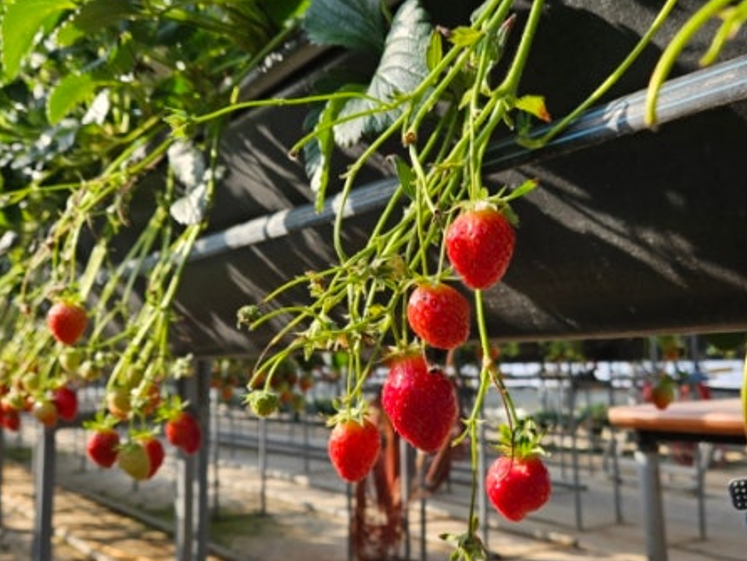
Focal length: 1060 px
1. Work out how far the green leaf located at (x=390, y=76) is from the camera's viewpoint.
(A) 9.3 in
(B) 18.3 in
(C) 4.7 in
(B) 18.3 in
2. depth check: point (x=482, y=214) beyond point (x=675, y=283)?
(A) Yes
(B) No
(B) No
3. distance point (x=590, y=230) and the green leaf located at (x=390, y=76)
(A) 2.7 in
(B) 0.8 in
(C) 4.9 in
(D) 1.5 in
(C) 4.9 in
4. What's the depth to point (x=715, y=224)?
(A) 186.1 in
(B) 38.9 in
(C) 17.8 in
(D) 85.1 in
(C) 17.8 in
